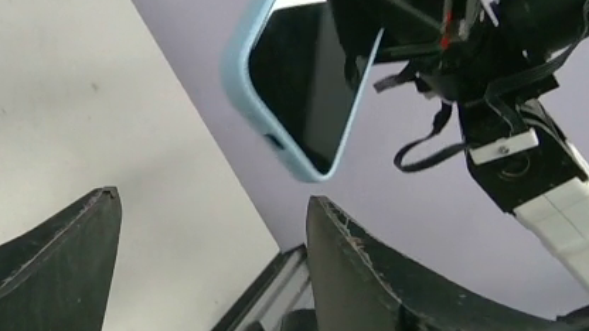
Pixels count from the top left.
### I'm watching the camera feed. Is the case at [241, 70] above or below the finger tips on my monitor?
above

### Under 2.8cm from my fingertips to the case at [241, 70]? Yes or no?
no

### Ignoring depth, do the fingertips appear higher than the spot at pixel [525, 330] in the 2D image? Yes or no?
yes

